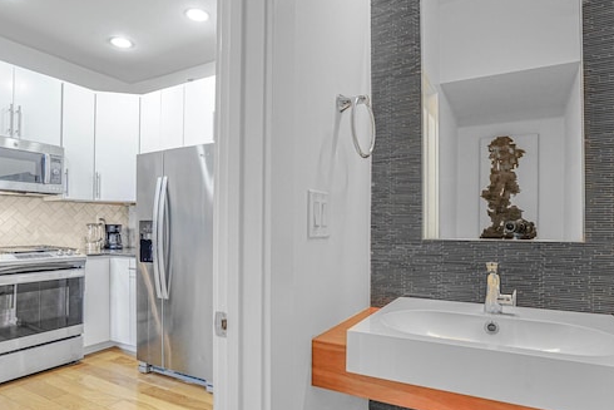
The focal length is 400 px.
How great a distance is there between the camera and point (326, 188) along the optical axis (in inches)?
48.6

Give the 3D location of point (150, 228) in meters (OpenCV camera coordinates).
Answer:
(-1.17, 0.18, 2.98)

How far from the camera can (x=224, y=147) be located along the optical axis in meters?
0.95

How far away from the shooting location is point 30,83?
3.08 meters

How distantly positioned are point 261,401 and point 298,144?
645 mm

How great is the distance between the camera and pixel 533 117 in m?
1.36

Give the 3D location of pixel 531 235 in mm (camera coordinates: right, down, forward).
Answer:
(764, 103, 1335)

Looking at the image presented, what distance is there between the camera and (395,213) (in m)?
1.55

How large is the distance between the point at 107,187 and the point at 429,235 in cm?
309

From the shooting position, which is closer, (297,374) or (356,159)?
(297,374)

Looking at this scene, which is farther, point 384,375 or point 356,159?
point 356,159

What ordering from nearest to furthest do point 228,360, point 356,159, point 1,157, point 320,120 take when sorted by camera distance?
point 228,360
point 320,120
point 356,159
point 1,157

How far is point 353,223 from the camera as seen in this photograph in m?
1.43

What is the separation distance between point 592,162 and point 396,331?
0.84 meters

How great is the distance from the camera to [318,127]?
3.95 ft

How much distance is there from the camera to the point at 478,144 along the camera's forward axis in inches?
57.0

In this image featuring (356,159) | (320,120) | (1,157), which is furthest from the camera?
(1,157)

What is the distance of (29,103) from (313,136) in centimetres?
291

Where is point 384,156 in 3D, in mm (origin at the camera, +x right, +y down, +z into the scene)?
(306, -192, 1576)

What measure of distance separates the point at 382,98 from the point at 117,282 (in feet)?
9.46

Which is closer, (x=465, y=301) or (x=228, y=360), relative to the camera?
(x=228, y=360)

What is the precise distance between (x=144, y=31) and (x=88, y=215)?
179 cm

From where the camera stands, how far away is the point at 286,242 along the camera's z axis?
955 mm
